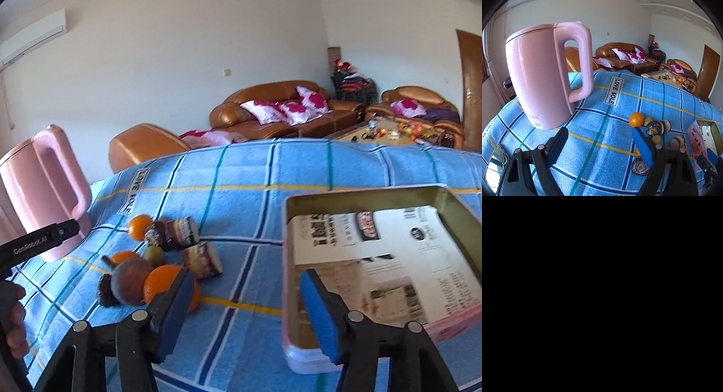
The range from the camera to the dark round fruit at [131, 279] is sixteen centimetres.
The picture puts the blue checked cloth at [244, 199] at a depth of twenty-eight centimetres.
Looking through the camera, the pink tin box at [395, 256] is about seventeen centimetres away.
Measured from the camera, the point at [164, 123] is two hundred twenty centimetres away.
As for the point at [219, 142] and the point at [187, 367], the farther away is the point at [219, 142].
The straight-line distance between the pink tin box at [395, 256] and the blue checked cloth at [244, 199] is twenty centimetres.
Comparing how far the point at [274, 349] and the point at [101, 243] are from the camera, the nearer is the point at [274, 349].
